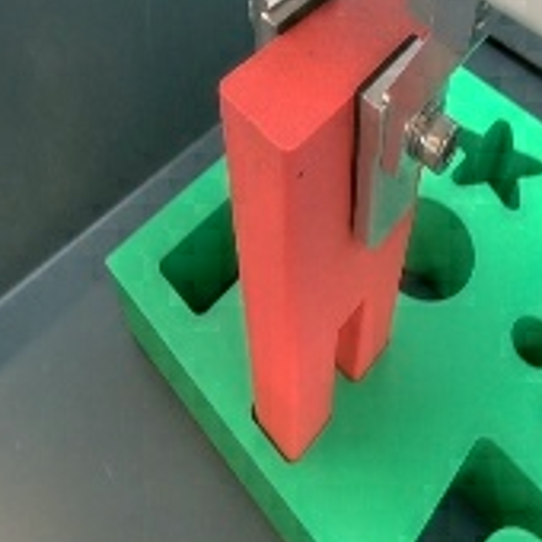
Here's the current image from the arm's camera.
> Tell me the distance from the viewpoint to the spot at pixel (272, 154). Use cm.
10.8 centimeters
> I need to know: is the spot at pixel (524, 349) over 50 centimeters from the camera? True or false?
False
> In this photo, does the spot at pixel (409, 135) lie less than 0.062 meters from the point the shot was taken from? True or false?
False
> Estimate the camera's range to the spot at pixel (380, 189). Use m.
0.126 meters
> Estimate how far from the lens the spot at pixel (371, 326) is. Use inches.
7.6 inches
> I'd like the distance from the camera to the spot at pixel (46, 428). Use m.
0.267 meters
